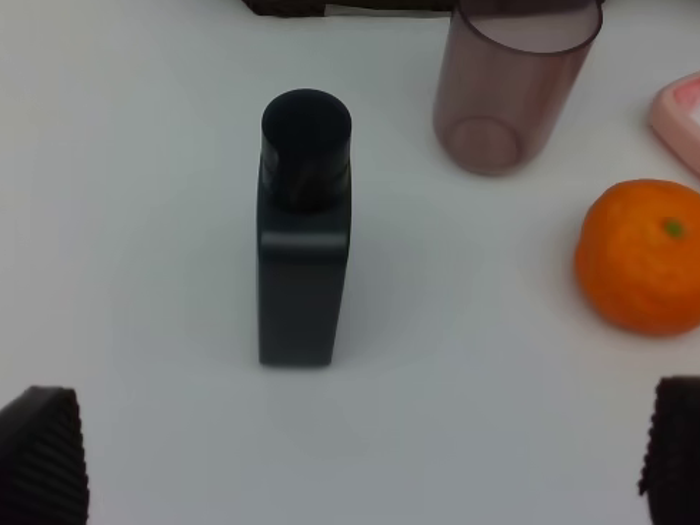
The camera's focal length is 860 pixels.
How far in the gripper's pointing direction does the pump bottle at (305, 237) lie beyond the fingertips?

0.166 m

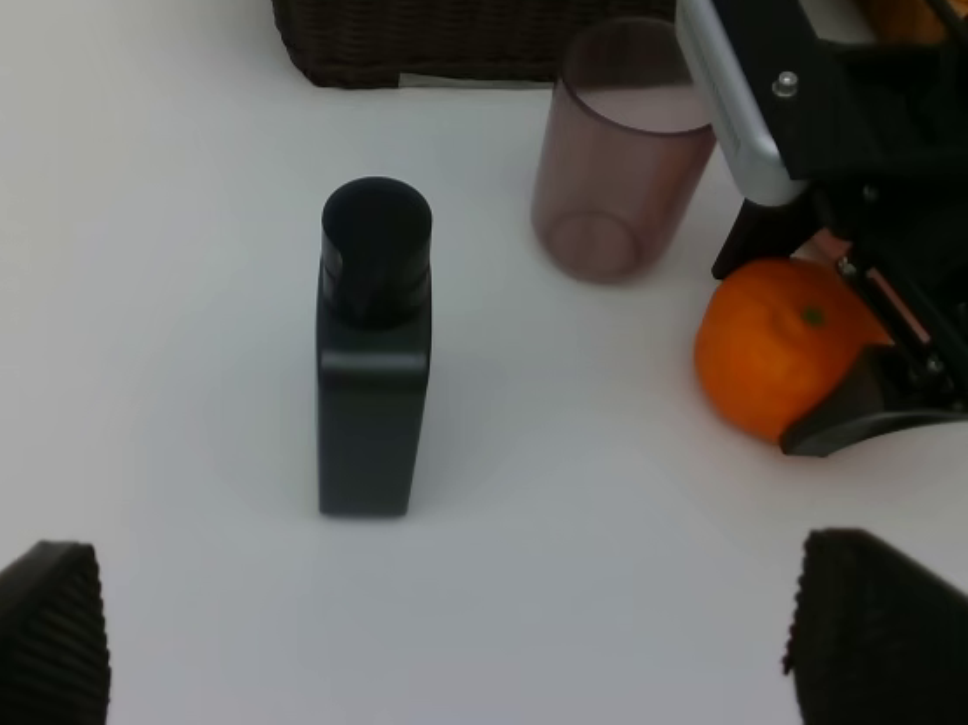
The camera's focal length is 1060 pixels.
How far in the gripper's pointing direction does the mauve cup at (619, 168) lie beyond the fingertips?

0.285 m

